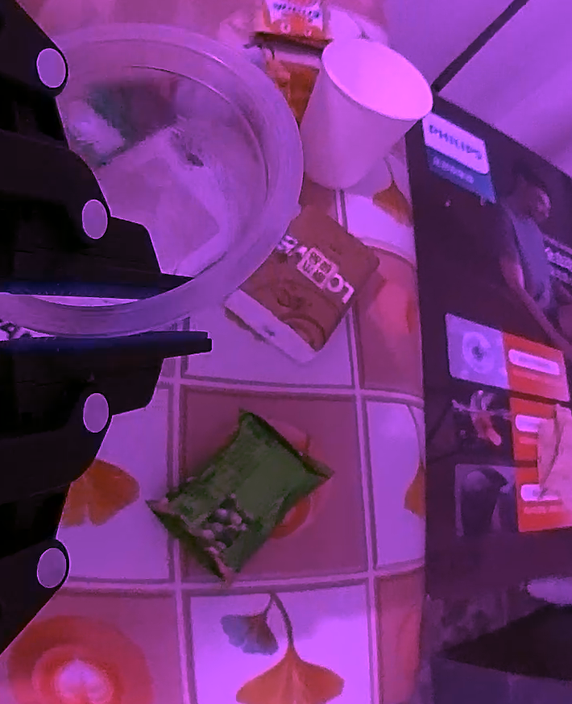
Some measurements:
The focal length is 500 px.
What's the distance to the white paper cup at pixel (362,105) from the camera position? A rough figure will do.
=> About 10 in
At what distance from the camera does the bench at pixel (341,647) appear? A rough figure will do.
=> About 9 in
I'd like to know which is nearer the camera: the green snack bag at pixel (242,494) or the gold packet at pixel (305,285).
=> The green snack bag
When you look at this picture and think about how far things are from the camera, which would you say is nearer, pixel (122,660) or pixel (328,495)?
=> Pixel (122,660)
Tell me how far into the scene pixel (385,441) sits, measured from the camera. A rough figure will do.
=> About 11 in
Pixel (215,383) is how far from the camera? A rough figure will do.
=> About 10 in
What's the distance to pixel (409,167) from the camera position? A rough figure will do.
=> About 18 in
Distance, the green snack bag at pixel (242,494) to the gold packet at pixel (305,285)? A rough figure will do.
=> About 4 in
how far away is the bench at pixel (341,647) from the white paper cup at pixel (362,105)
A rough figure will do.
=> About 11 in
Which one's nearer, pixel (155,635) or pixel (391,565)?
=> Pixel (155,635)
